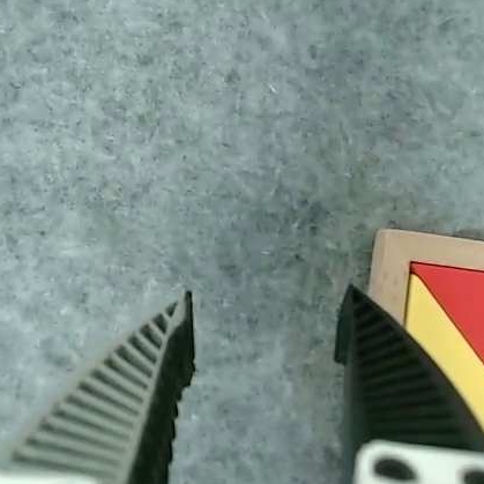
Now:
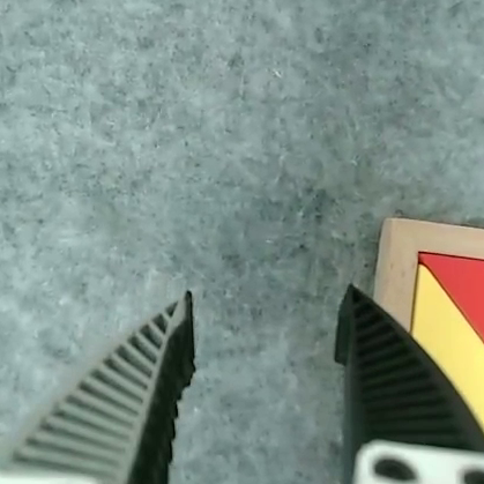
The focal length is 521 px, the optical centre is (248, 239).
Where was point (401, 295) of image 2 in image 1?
[394, 303]
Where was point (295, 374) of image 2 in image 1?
[290, 382]
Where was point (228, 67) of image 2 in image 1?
[225, 83]
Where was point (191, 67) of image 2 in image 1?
[189, 83]
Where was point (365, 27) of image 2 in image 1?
[358, 44]
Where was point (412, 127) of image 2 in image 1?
[404, 141]
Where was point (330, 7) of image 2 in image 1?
[324, 25]
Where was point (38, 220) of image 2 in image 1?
[40, 232]
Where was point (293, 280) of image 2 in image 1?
[289, 289]
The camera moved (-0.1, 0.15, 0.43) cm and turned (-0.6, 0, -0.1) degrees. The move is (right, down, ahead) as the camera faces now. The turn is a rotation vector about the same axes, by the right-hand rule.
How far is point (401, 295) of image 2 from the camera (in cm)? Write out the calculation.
In image 1: (394, 303)
Lens distortion: small
Without the rotation = (394, 303) rotated by (0.6, 0, 0.1) degrees = (394, 298)
Shift in x = 394 - 401 = -7 px, too small to triangulate
Depth by eye ≈ 15.9 cm
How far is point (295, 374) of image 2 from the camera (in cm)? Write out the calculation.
In image 1: (290, 382)
Lens distortion: small
Without the rotation = (290, 382) rotated by (0.6, 0, 0.1) degrees = (290, 376)
Shift in x = 290 - 295 = -5 px, too small to triangulate
Depth by eye ≈ 15.6 cm
